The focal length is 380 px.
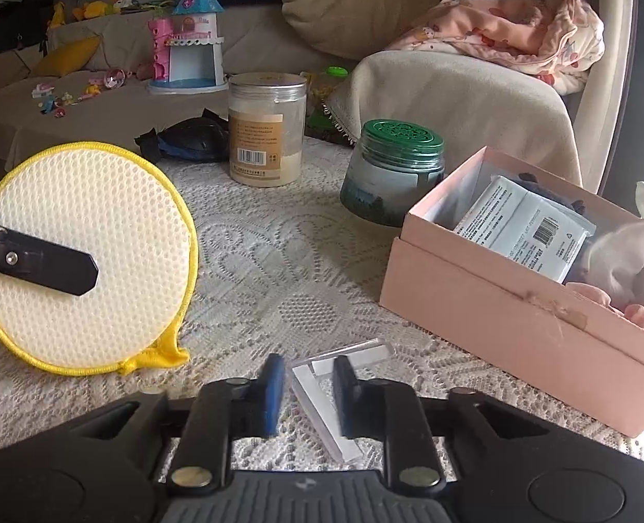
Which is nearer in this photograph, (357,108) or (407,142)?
(407,142)

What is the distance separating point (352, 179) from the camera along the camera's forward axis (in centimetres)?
29.7

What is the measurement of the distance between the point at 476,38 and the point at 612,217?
0.403m

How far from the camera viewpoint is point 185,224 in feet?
0.564

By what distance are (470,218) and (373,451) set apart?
16.2 centimetres

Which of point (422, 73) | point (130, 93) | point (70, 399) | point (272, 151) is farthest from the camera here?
point (130, 93)

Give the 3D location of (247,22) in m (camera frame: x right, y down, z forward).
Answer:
(-0.228, -0.765, 1.047)

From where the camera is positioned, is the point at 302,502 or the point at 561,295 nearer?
the point at 302,502

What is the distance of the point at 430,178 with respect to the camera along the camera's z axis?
10.85 inches

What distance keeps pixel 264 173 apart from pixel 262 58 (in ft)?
3.006

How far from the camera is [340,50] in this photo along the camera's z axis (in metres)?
0.946

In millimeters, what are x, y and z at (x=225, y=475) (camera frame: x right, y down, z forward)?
(-15, 35, 54)

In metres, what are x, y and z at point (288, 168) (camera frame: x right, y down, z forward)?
(-0.032, -0.089, 0.362)

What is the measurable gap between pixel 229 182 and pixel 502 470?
359 mm

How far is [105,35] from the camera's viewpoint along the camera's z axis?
4.385 ft

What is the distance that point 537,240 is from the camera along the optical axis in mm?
227

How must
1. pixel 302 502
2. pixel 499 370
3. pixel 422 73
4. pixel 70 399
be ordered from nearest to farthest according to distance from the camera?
1. pixel 302 502
2. pixel 70 399
3. pixel 499 370
4. pixel 422 73

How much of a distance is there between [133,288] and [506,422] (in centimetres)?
15.4

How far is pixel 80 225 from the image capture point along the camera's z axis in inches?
5.61

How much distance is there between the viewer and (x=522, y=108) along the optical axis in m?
0.345

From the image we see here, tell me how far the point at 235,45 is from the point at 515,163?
109.1 centimetres

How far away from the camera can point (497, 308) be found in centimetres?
19.2
